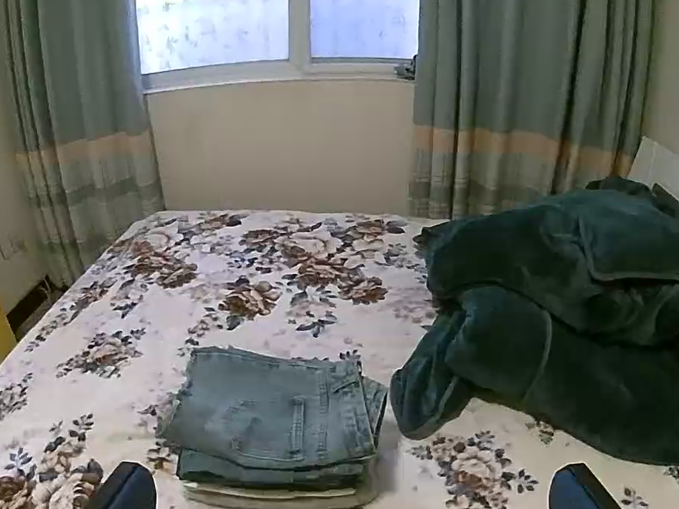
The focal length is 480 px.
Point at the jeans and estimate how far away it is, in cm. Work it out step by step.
Location: (253, 413)
Opposite edges: (173, 411), (378, 429)
Size in the image = sqrt((378 - 173)**2 + (429 - 411)**2) = 206 px
Real size ~ 29.8 cm
Depth = focal length * real size / size in the image = 480 * 29.8 / 206 = 69.4 cm
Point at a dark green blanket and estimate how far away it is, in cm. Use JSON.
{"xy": [587, 312], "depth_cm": 87.4}
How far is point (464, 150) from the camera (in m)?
1.631
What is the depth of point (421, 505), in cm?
78.0
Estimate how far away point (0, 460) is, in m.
0.797
